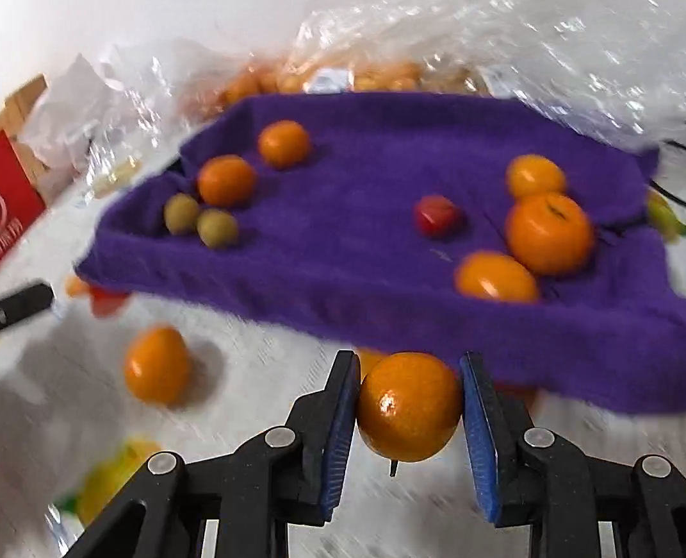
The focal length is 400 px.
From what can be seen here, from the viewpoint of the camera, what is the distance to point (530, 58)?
0.26 metres

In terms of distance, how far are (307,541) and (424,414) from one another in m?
0.08

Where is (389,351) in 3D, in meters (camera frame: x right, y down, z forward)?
(0.020, 0.032, 0.171)

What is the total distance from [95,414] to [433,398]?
0.612ft

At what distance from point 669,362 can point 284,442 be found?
0.452 ft

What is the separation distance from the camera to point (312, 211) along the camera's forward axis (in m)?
0.25

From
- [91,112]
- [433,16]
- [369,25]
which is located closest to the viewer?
[433,16]

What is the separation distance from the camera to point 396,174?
0.873 ft

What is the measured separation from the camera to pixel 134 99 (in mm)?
383

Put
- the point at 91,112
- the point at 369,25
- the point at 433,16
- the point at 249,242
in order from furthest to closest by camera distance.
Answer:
the point at 91,112, the point at 369,25, the point at 433,16, the point at 249,242

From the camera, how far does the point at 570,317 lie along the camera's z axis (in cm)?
12.5

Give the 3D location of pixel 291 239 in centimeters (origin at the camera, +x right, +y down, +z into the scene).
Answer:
(-3.2, -2.3, 23.7)

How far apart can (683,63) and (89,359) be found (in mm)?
450

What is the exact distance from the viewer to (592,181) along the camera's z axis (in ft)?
0.70

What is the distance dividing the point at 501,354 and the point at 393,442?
0.229 feet

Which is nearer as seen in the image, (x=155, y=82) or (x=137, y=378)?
(x=137, y=378)

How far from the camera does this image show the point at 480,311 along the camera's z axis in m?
0.14

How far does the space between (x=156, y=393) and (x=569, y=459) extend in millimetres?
166

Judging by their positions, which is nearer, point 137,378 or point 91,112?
point 137,378

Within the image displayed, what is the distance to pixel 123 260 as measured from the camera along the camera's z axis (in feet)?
0.74

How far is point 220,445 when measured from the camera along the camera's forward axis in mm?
159

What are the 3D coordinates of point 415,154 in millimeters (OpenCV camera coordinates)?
(52, -92, 280)

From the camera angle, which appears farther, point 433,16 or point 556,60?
point 433,16
